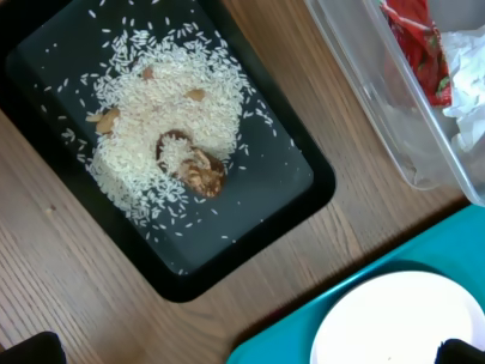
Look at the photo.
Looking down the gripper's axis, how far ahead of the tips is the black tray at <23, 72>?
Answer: About 27.4 cm
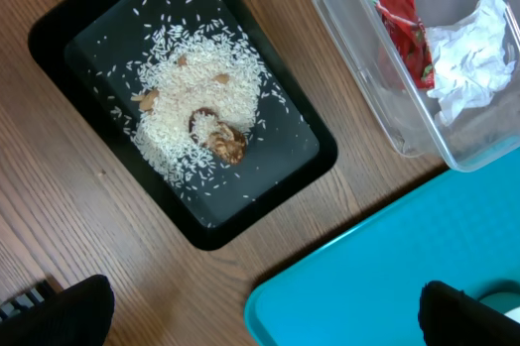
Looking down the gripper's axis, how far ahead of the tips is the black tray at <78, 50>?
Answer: About 27.6 cm
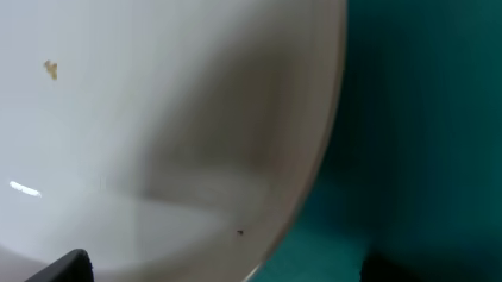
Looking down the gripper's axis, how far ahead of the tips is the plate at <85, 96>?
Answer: About 3.9 cm
